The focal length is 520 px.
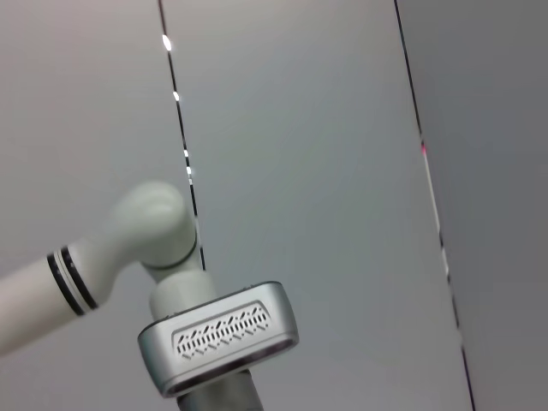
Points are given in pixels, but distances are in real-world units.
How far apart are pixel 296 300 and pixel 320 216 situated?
0.471 ft

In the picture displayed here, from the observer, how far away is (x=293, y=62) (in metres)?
0.89

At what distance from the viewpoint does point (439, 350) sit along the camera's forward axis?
34.31 inches

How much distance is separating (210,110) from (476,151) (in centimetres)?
41.8

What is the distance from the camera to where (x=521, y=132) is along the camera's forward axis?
0.65 m

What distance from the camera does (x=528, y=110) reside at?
63.4cm

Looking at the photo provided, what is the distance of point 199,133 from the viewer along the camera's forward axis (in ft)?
2.77

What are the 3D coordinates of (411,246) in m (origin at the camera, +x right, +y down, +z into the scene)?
(0.223, 0.067, 0.883)

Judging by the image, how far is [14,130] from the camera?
31.09 inches

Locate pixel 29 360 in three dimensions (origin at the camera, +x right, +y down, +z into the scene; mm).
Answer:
(-363, 223, 759)

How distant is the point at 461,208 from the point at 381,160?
0.516 feet

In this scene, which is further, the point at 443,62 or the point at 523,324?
the point at 443,62

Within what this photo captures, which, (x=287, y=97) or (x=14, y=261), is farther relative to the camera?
(x=287, y=97)

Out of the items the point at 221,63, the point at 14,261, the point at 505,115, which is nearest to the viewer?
the point at 505,115

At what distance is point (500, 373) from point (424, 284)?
175 mm

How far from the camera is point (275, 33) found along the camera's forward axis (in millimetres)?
885

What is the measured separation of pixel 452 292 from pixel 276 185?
0.35m

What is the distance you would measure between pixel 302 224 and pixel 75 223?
35.3cm

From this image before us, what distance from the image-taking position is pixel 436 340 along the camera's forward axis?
872 mm

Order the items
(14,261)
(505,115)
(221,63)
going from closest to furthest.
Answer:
(505,115) < (14,261) < (221,63)

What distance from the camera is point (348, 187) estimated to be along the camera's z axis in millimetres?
877

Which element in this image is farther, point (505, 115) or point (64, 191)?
point (64, 191)

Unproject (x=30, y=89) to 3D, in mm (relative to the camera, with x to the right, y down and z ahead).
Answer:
(-381, -180, 800)
